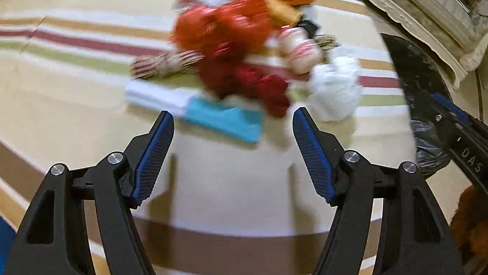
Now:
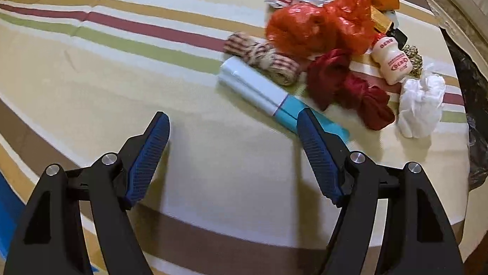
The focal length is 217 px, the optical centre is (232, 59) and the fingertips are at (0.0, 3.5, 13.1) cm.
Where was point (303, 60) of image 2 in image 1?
[202, 57]
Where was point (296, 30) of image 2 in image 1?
[190, 31]
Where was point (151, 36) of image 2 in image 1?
[82, 47]
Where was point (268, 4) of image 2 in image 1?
[177, 11]
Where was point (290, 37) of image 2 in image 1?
[186, 38]
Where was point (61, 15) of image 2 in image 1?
[13, 34]
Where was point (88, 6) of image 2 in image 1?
[34, 25]
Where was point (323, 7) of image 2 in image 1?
[218, 7]
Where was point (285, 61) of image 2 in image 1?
[187, 60]
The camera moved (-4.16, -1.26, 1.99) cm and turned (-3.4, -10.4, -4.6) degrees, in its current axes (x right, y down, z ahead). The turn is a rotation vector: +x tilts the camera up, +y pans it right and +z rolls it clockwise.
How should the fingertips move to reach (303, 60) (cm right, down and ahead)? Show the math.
In image 1: (202, 57)
Lens distortion: small
With the camera's turn undone = (202, 57) rotated by (3.4, 10.4, 4.6) degrees = (242, 43)
Shift in x = 242 - 303 = -61 px
Pixels from centre = 242 - 232 = 10 px
Depth = (focal length * move right - pixels from centre * move ahead) / shift = (217 * (-4.16) - 10 * 1.99) / (-61) = (-902.72 - 19.9) / (-61) = -922.62 / (-61) = 15.1 cm
Right of the camera ≈ 5.1 cm
Down from the camera ≈ 0.1 cm
From the fingertips = (right, down, depth) - fingertips = (5.1, 0.1, 15.1) - (0.0, 3.5, 13.1) = (5.1, -3.4, 2.0) cm
Between the fingers? no
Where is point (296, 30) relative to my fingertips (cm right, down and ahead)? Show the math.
In image 1: (190, 31)
Lens distortion: small
With the camera's turn undone = (190, 31) rotated by (3.4, 10.4, 4.6) degrees = (233, 17)
Shift in x = 233 - 296 = -63 px
Pixels from centre = 233 - 232 = 1 px
Depth = (focal length * move right - pixels from centre * move ahead) / shift = (217 * (-4.16) - 1 * 1.99) / (-63) = (-902.72 - 1.99) / (-63) = -904.71 / (-63) = 14.4 cm
Right of the camera ≈ 4.4 cm
Down from the camera ≈ -2.0 cm
From the fingertips = (right, down, depth) - fingertips = (4.4, -2.0, 14.4) - (0.0, 3.5, 13.1) = (4.4, -5.5, 1.3) cm
Between the fingers? no
